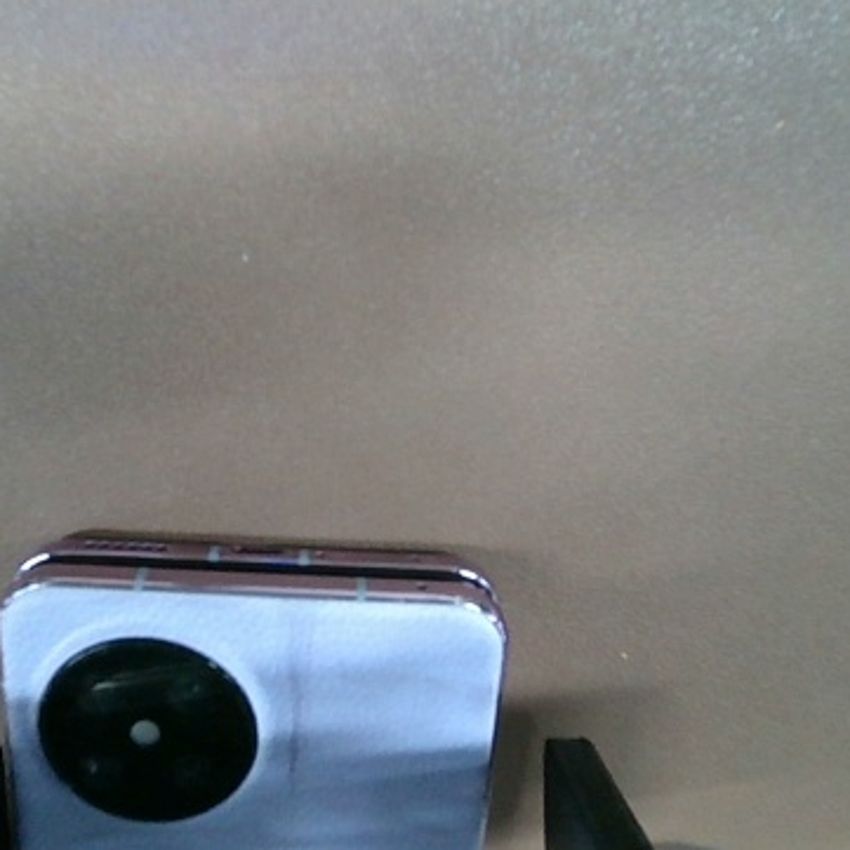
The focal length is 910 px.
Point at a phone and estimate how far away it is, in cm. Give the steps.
Pixel: (250, 726)
Edges: (10, 759), (490, 759)
Size in pixels = 490 − 10 = 480 px
Physical size ≈ 6.9 cm
Depth = focal length × physical size ÷ size in pixels = 910 × 6.9 ÷ 480 = 13.1 cm
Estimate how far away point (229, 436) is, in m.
0.132
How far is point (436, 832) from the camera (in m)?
0.135
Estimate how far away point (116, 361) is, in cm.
12.9
